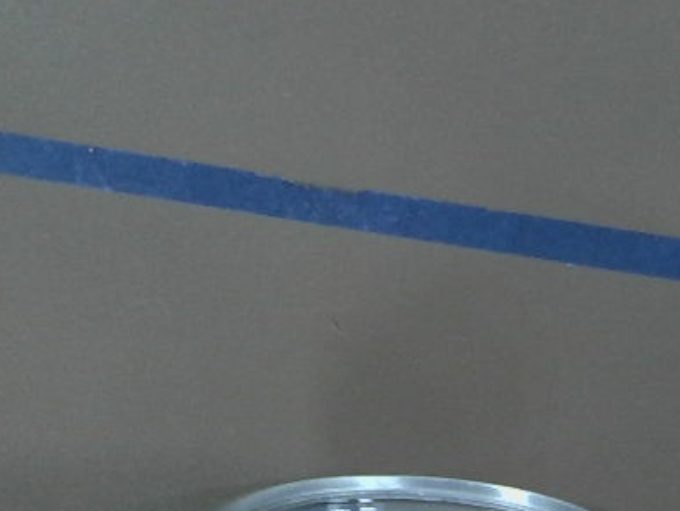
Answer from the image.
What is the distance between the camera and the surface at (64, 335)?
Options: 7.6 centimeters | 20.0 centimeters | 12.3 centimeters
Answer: 20.0 centimeters
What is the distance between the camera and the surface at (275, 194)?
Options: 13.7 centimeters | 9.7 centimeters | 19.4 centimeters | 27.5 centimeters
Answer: 19.4 centimeters
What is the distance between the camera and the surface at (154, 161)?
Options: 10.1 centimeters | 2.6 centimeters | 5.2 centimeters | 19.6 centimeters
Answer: 19.6 centimeters
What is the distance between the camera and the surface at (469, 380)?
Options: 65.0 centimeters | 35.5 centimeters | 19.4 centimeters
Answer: 19.4 centimeters
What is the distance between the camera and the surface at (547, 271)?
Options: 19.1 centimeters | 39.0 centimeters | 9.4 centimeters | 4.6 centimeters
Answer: 19.1 centimeters
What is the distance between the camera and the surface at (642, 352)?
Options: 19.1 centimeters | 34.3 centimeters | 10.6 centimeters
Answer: 19.1 centimeters
